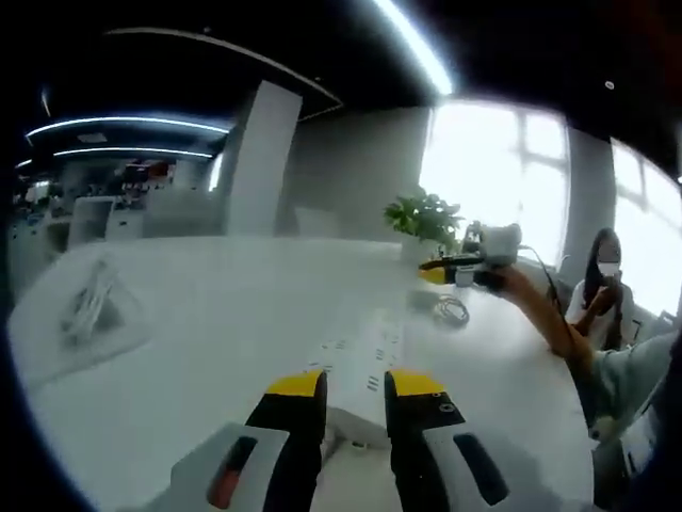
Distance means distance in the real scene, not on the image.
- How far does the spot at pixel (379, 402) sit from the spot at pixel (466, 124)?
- 254.6 cm
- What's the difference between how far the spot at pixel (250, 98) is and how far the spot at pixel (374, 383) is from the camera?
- 176.3 cm
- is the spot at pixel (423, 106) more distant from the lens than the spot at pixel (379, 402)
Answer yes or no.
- yes
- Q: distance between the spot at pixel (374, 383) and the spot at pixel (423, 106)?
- 270.9 cm
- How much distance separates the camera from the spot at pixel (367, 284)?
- 49.5 cm
